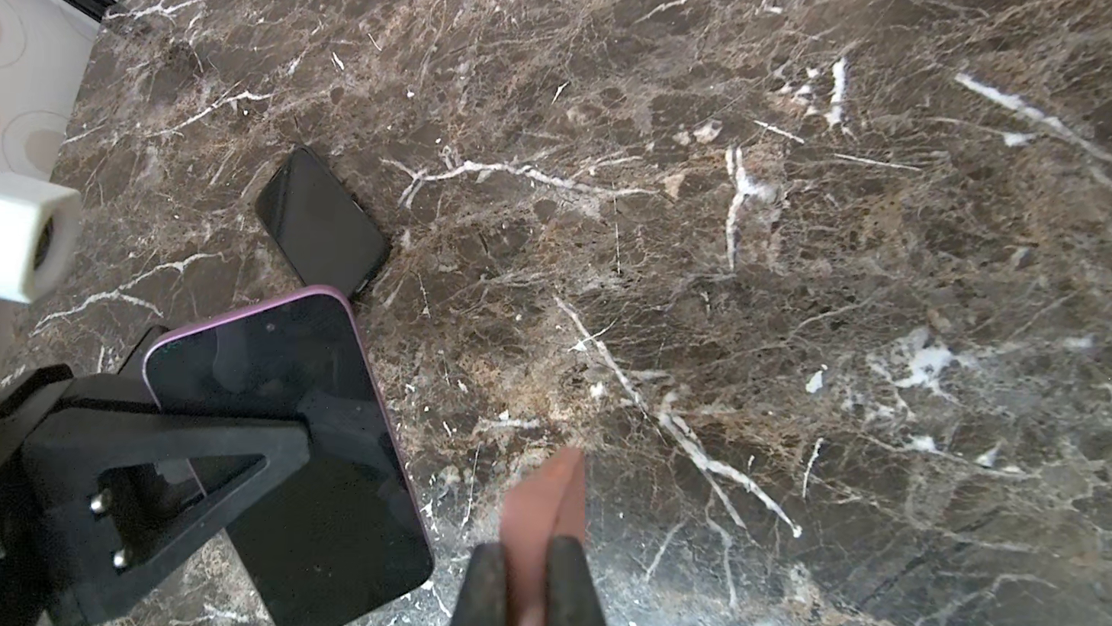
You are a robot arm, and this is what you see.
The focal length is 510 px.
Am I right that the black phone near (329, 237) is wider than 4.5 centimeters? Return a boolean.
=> true
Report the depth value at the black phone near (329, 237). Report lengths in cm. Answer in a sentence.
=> Looking through the camera, the black phone near (329, 237) is about 41.6 centimeters away.
